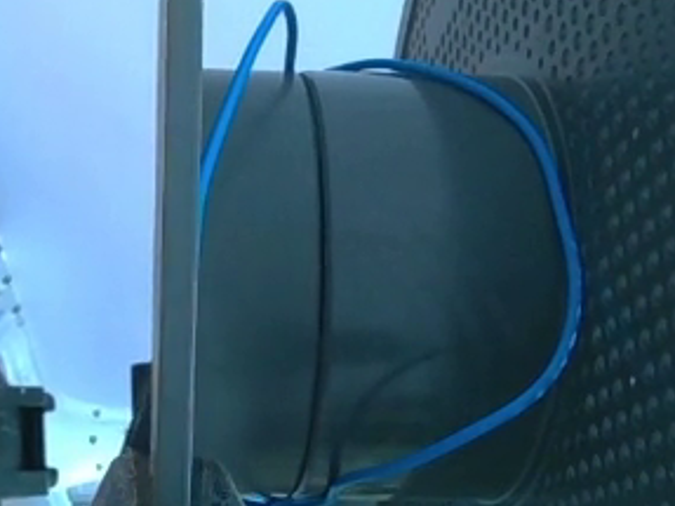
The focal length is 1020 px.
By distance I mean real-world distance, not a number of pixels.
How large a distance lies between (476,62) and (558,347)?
7.1 cm

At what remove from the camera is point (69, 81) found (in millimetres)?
832

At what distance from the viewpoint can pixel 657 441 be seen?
13.3 cm

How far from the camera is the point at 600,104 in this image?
15.6cm

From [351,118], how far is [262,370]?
0.04m

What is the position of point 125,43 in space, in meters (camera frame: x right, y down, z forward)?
(-0.172, -0.167, 0.818)

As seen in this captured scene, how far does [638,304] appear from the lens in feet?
0.46

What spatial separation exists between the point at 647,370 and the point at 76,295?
81.3cm

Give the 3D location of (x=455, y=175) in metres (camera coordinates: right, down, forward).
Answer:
(0.018, -0.012, 0.172)

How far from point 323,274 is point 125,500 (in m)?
0.06

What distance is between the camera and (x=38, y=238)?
88.5 centimetres

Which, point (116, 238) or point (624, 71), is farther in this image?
point (116, 238)

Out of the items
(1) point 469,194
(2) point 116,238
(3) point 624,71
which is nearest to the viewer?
(3) point 624,71

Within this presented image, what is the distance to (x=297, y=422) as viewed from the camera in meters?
0.17

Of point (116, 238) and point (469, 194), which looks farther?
point (116, 238)

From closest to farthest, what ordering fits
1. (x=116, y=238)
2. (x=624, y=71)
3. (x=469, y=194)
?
(x=624, y=71) < (x=469, y=194) < (x=116, y=238)

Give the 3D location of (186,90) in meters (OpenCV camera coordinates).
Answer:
(-0.016, -0.016, 0.104)

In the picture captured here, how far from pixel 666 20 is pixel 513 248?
0.04 m

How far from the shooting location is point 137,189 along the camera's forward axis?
86.1cm

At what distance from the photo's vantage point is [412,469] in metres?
0.17

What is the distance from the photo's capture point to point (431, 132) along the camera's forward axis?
176 mm

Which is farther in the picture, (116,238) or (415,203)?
(116,238)

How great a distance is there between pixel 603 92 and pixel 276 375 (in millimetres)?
64
